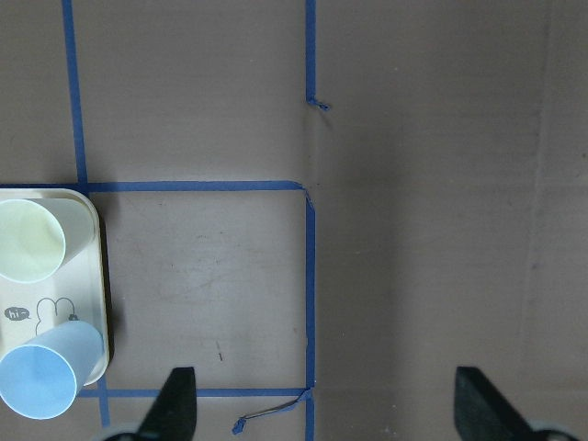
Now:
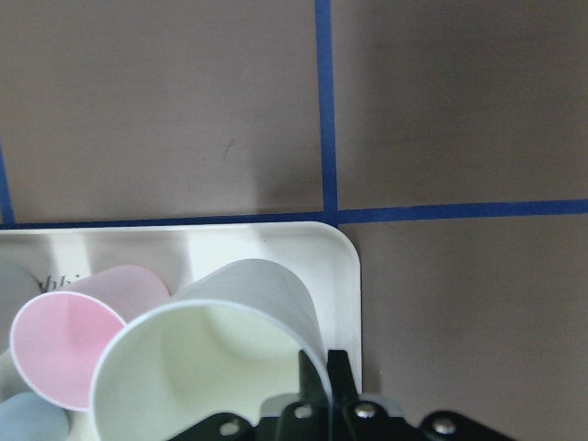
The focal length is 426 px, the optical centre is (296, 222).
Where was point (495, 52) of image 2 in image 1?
[181, 85]
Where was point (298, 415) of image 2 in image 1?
on the gripper
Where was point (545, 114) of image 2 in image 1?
[216, 125]
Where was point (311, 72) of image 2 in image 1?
[65, 90]
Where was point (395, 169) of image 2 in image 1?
[124, 157]
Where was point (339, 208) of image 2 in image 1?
[89, 181]
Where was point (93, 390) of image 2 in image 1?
out of view
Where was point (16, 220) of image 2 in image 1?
out of view
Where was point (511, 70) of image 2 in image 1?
[192, 96]
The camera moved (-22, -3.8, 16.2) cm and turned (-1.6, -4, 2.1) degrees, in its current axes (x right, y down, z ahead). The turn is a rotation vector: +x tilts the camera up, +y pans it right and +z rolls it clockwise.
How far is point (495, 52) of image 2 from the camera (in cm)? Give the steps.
In image 1: (181, 85)
Lens distortion: small
Corrected for the turn = (181, 85) rotated by (1.6, 4, -2.1) degrees = (206, 78)
Shift in x = 206 - 495 = -289 px
Pixels from centre = 206 - 296 = -90 px
Depth = (focal length * move right - pixels from centre * move ahead) / shift = (426 * (-22) - (-90) * 16.2) / (-289) = (-9372 - (-1458)) / (-289) = -7914 / (-289) = 27.4 cm
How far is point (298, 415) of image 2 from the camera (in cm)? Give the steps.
In image 1: it moves with the camera, so can't triangulate
Estimated depth ~ 11.1 cm
